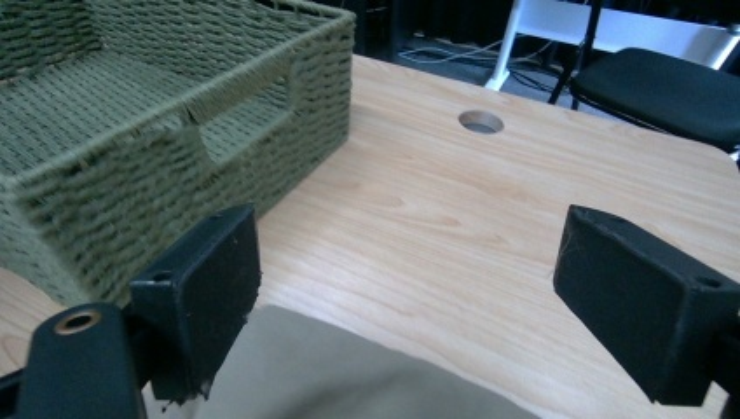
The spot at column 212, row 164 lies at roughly 23 centimetres from the camera.
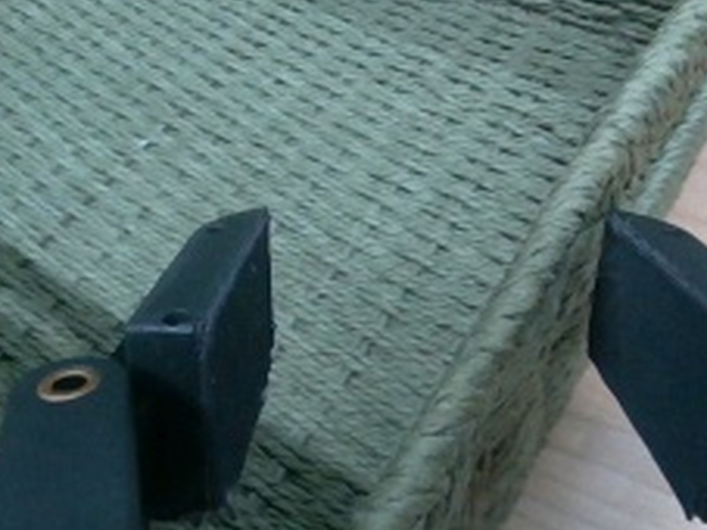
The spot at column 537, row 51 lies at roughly 28 centimetres from the camera.
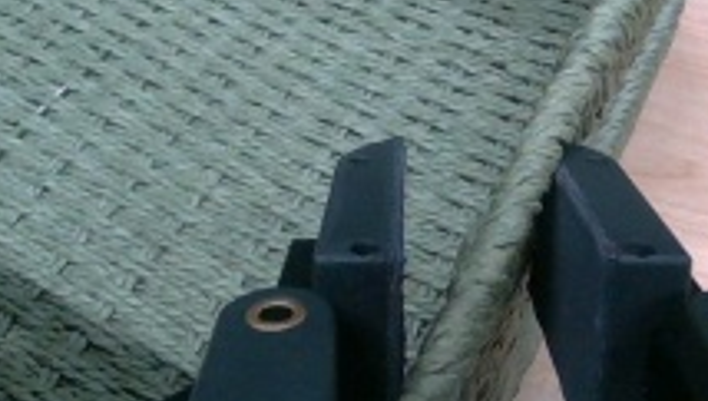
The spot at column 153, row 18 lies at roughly 29 centimetres from the camera.
